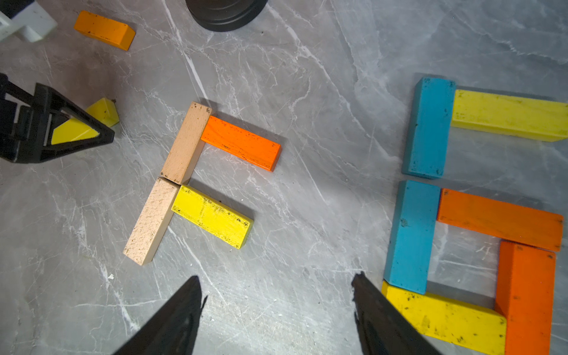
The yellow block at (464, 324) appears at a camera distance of 6.5 inches.
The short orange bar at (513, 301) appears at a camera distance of 6.4 inches.
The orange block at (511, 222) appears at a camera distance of 6.6 inches.
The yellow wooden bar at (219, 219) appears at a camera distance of 8.3 inches.
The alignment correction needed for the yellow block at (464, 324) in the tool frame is 6.1 inches right and 3.6 inches down.
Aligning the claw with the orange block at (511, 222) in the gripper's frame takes 7.8 inches right and 0.9 inches down.
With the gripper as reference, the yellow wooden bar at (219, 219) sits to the left.
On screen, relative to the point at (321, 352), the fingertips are higher.
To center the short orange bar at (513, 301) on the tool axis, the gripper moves 7.5 inches right and 2.8 inches down.
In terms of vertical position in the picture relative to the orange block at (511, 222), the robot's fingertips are further down.
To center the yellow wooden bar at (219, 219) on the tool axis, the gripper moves 2.5 inches left and 1.9 inches down.
